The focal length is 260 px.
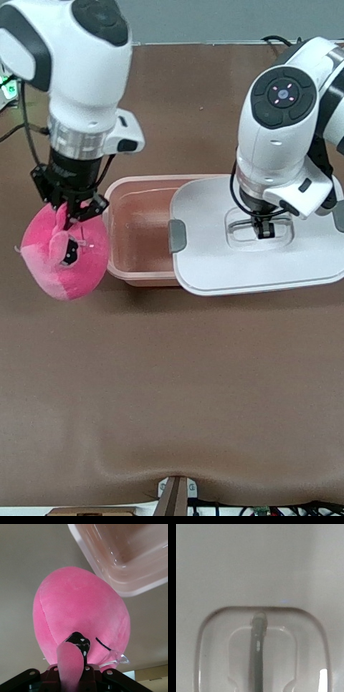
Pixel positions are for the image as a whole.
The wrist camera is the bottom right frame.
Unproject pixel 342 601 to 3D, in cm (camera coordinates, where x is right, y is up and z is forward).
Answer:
(5.2, 0.4, 16.3)

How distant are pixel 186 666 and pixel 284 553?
0.338 ft

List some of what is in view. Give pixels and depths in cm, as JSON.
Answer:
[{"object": "lid", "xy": [272, 570], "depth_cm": 16.8}]

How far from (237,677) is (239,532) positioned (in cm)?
9.6

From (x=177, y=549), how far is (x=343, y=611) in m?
0.115

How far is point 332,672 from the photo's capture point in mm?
168

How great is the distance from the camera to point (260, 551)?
0.168 m

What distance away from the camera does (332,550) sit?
0.529ft

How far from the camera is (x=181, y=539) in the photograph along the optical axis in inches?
6.91

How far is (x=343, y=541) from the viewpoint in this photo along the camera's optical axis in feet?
0.524

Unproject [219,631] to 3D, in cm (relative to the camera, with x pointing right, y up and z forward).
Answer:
(-2.8, -1.6, 17.9)

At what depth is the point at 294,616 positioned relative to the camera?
0.170 meters

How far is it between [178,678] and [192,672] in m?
0.011

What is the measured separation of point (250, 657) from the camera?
6.96 inches

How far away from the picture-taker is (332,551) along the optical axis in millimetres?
161
